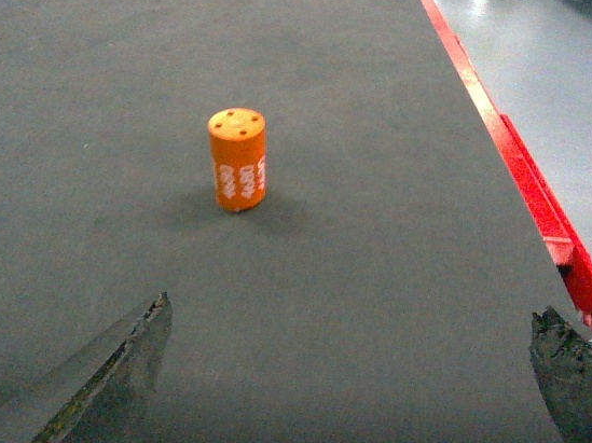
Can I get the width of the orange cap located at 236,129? 0.04 meters, roughly.
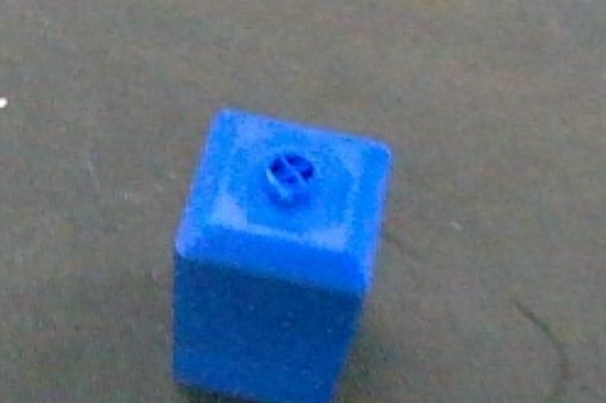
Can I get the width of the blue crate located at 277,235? 0.04 meters, roughly.
